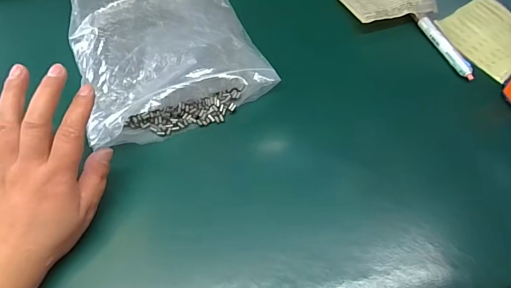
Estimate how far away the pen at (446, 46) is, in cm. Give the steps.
Opposite edges: (417, 17), (473, 79)
Real size parallel to the image plane ≈ 9.4 cm
Size in pixels = sqrt((473 - 417)^2 + (79 - 17)^2) = 84 px
Focal length ≈ 380 px
Distance from the camera = focal length * real size / size in pixels = 380 * 9.4 / 84 = 42.5 cm
